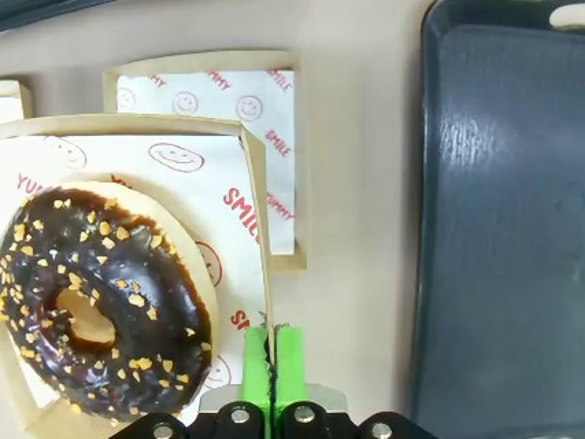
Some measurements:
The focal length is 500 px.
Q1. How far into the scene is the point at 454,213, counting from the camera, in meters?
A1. 0.34 meters

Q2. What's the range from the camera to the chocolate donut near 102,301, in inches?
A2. 5 inches

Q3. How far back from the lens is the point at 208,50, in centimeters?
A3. 32 centimeters

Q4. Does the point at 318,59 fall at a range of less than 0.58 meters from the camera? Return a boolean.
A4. true

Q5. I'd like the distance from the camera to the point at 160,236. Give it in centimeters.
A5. 13 centimeters

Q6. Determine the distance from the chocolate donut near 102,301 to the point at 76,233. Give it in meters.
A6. 0.02 meters

